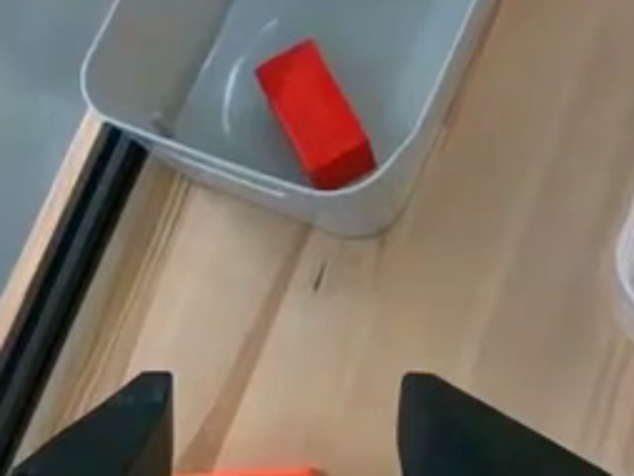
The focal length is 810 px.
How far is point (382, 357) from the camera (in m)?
0.35
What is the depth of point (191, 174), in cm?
38.8
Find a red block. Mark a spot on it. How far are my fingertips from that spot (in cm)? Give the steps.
Where the fingertips would meet: pixel (301, 415), depth ≈ 11.0 cm
Red block: pixel (314, 111), depth ≈ 35.6 cm
Ahead = object depth - fingertip depth = 35.6 - 11.0 = 24.6 cm
Right of the fingertips ≈ 2.8 cm
Down from the fingertips ≈ -9.0 cm
Distance = √(ahead² + right² + down²) = √(24.6² + 2.8² + (-9.0)²) = 26.3 cm
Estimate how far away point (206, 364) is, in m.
0.38
